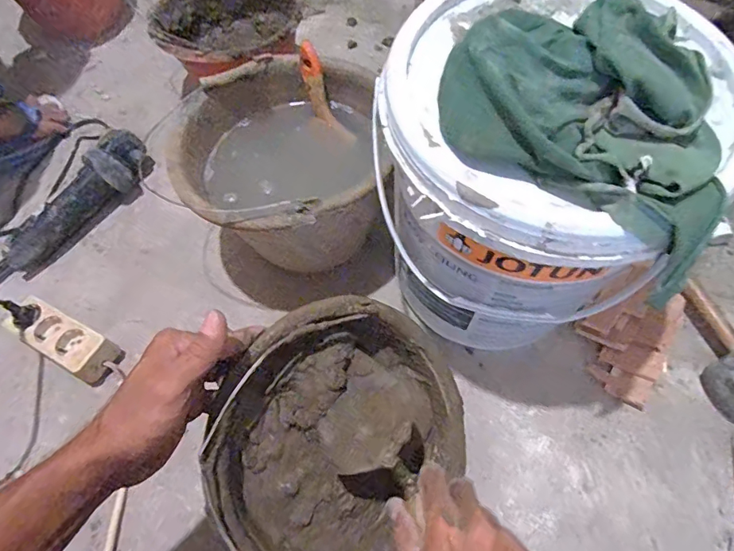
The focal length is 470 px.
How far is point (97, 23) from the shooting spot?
3.451ft

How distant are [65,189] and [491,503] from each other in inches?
29.30

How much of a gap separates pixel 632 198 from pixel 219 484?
1.217 feet

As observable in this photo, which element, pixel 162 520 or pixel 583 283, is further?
pixel 162 520

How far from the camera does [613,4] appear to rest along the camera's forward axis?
1.067 ft

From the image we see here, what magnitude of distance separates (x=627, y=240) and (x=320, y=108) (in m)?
0.469

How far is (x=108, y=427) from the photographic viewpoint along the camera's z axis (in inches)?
12.34

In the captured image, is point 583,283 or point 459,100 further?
point 583,283

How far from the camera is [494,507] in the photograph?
1.822ft

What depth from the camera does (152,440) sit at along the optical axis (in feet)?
1.056

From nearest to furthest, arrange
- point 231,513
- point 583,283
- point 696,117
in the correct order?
point 696,117, point 231,513, point 583,283

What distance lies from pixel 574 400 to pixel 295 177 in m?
0.489

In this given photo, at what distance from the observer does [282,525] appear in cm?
41.9

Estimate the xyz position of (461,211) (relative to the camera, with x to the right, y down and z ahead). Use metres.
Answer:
(0.073, -0.049, 0.356)

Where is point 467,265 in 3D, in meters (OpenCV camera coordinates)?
(0.097, -0.010, 0.447)

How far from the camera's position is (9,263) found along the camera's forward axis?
0.714 meters

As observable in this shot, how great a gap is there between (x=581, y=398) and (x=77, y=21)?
1225mm

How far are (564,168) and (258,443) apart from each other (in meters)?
0.340

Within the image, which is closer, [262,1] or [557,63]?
[557,63]

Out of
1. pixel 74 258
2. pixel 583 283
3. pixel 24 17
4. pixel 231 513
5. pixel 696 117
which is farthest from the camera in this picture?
pixel 24 17

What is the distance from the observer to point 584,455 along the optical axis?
571 mm

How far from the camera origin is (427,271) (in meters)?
0.478

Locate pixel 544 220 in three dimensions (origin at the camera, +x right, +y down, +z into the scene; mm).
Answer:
(125, -39, 326)
